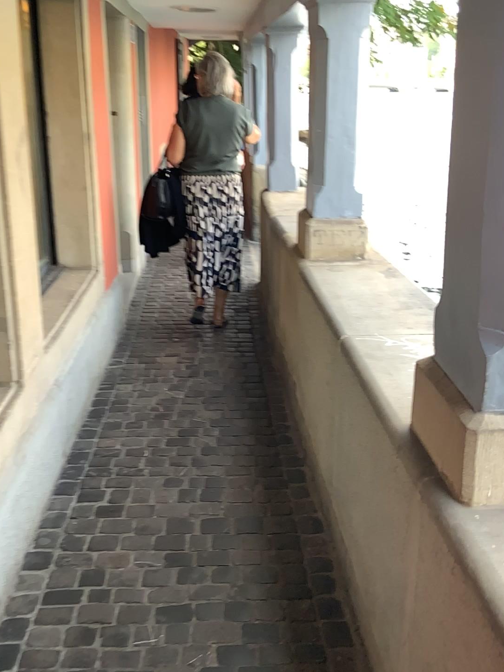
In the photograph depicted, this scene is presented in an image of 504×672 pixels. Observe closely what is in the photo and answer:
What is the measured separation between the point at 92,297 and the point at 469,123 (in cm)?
300

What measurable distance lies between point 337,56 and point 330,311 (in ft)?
3.71

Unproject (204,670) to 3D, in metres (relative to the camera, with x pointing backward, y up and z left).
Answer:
(-1.97, -0.86, 0.12)

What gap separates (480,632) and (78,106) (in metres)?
3.31

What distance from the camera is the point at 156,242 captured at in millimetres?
4493

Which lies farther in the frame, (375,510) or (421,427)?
(375,510)

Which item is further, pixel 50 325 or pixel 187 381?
pixel 187 381

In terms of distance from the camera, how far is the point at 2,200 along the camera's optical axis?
2300mm

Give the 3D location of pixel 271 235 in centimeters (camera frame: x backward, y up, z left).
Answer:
(-406, 55, -10)

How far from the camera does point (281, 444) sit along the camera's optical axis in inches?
125

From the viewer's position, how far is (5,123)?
2.29 m

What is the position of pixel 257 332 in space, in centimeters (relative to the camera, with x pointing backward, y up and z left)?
(-451, 2, -3)

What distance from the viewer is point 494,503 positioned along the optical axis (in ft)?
4.62

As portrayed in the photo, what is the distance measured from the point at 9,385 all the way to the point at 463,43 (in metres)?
1.76

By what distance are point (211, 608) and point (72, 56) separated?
276 cm

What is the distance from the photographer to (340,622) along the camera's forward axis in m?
2.14

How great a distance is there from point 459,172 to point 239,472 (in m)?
1.89

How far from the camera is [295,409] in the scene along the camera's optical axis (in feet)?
10.0

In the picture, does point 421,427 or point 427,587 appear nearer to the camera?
point 427,587

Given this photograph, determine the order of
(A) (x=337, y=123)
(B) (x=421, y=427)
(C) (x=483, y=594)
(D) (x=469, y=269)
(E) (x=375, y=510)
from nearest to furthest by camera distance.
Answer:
(C) (x=483, y=594), (D) (x=469, y=269), (B) (x=421, y=427), (E) (x=375, y=510), (A) (x=337, y=123)

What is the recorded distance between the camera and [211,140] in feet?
13.9

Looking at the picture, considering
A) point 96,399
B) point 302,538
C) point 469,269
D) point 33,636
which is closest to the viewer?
point 469,269

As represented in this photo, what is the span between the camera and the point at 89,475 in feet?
9.51
